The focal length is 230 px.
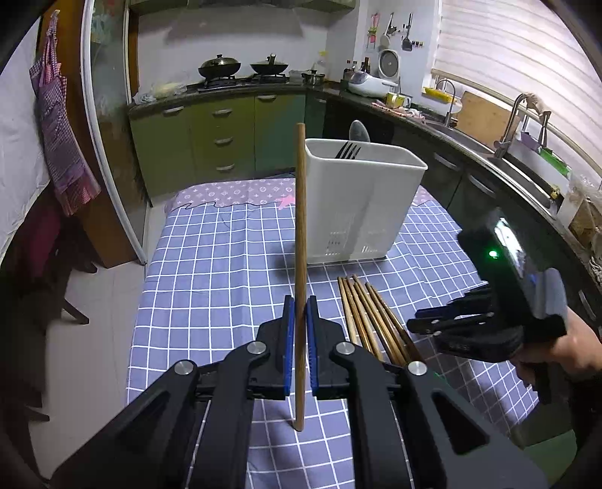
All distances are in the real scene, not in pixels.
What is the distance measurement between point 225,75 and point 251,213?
1556 millimetres

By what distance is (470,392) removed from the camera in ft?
0.606

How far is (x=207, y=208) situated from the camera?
0.400 metres

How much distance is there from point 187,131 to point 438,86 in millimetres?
1754

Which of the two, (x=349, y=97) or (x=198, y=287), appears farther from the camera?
(x=349, y=97)

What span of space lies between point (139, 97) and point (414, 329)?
6.249ft

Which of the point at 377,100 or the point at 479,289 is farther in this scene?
the point at 377,100

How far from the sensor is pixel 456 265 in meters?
0.341

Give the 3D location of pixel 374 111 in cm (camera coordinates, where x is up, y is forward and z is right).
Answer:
(67.6, 96.9, 37.7)

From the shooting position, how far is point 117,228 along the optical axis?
3.207 feet

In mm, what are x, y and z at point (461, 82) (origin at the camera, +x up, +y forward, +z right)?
(1036, 898, 1023)

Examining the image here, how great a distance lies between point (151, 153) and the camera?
49.49 inches

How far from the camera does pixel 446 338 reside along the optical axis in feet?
0.517

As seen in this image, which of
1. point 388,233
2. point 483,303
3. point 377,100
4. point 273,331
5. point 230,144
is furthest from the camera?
point 230,144

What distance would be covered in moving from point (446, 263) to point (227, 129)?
5.127ft

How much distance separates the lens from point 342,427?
173 mm

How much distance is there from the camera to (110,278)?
105.1 centimetres

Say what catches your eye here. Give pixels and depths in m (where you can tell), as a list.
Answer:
- single wooden chopstick (300, 226)
- table (211, 263): 0.310 m
- sink (518, 175)
- white utensil holder (361, 199): 0.249 m
- fork (348, 149): 0.261 m
